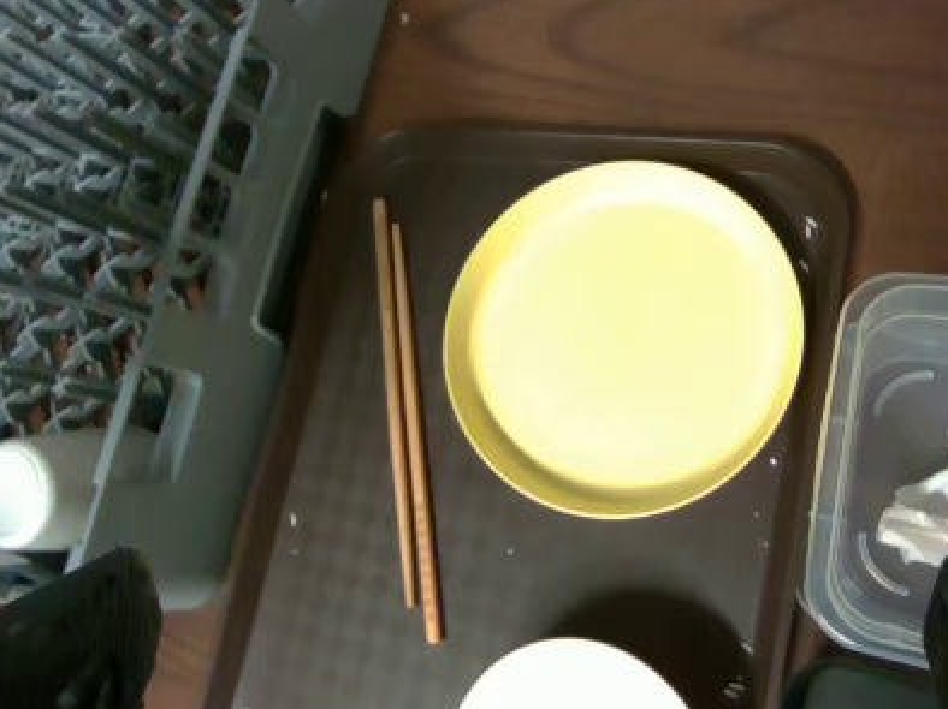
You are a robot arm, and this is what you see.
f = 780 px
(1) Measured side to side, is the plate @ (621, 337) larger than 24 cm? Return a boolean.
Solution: false
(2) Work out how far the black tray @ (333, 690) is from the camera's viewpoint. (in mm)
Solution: about 422 mm
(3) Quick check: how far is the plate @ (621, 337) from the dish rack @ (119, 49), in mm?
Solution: about 440 mm
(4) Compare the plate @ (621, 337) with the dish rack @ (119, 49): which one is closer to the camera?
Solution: the plate
